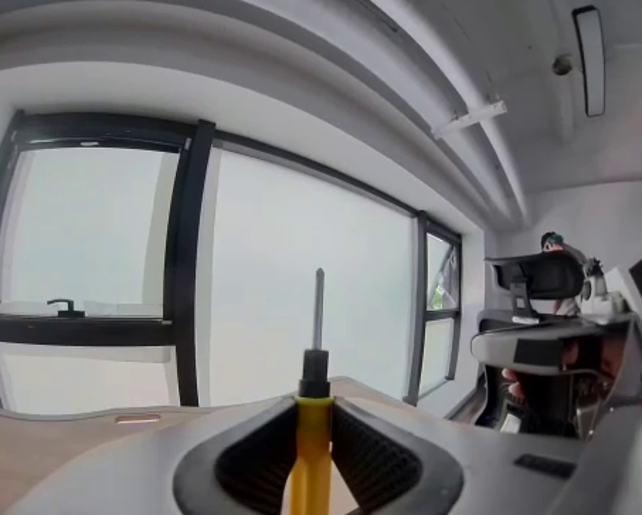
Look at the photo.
How far would I have to move to get from the screwdriver at x=311, y=468 to pixel x=476, y=139 in a straight line? Roughly is fine. Answer: ~176 cm.
Give me the range from the camera to the screwdriver at x=311, y=468. Roughly is fine. Answer: ~8 cm.
Could you estimate how far pixel x=305, y=105 is from the camera? Roughly is fine. Answer: ~82 cm.
I'm checking: pixel x=313, y=118 further than 46 cm from the camera? Answer: Yes.
depth of pixel x=260, y=297
Roughly is fine. Answer: ~97 cm.
What's the range from the camera to pixel x=472, y=119? Roughly is fine. Answer: ~94 cm.
